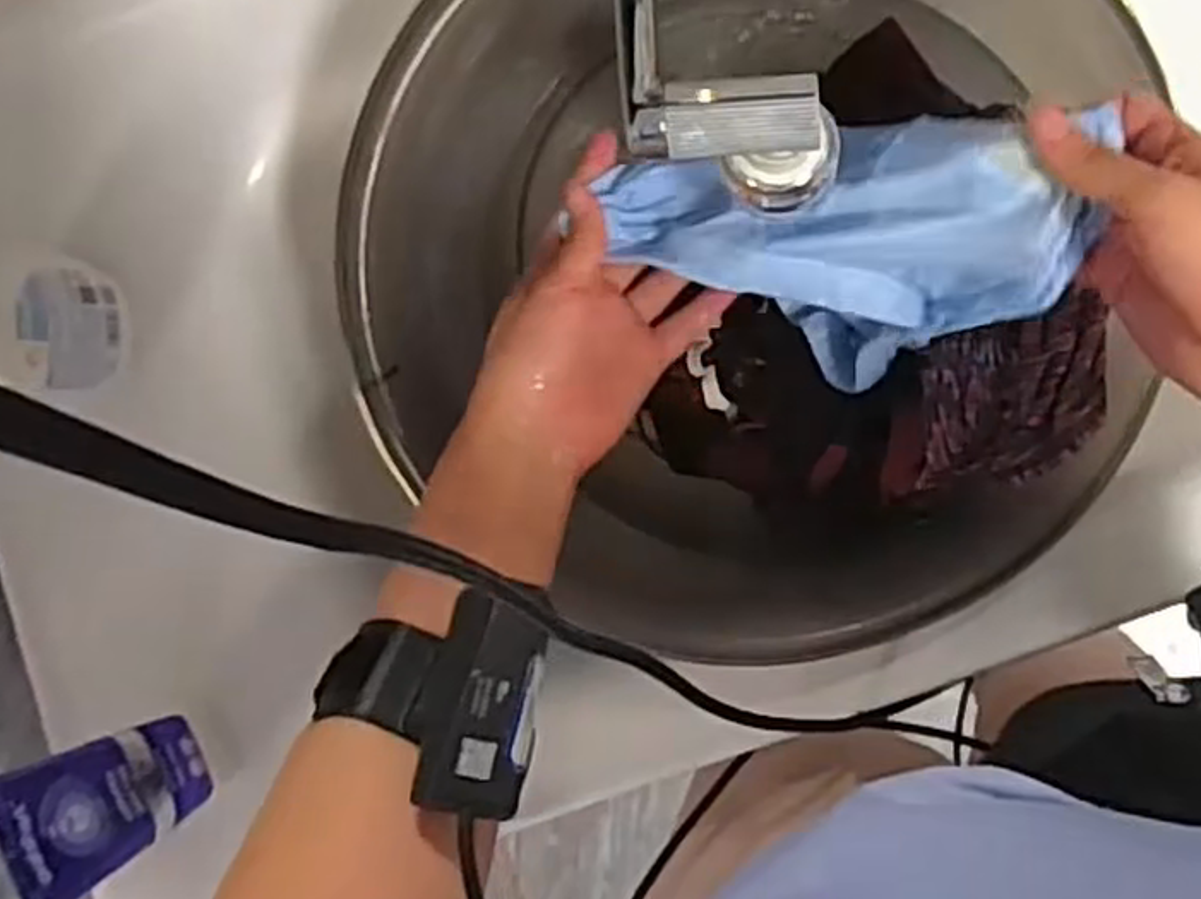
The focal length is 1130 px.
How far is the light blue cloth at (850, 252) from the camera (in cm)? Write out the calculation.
Edges: (619, 262), (1072, 196)
Real size: about 20.5 cm
Size in the image = sqrt((1072 - 619)^2 + (262 - 196)^2) = 458 px
Distance = focal length * real size / size in the image = 1130 * 20.5 / 458 = 50.6 cm
